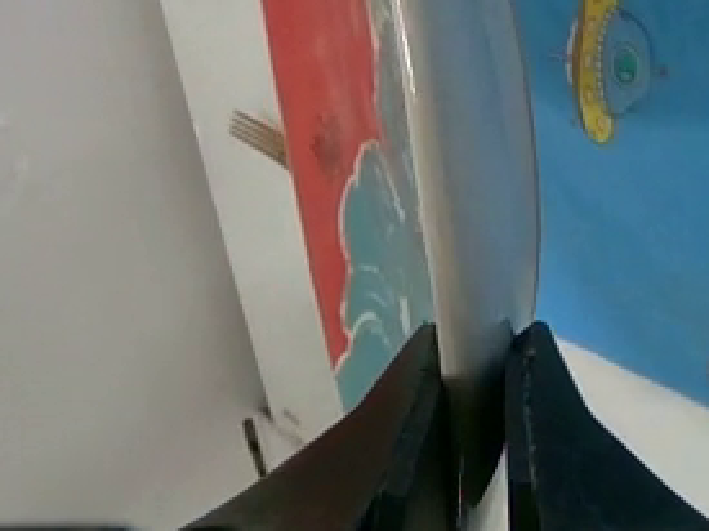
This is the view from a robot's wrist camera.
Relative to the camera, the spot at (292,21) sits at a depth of 27 centimeters.
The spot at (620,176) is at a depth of 33 centimeters.
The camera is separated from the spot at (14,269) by 74 centimeters.
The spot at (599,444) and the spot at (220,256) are 72 centimeters apart.
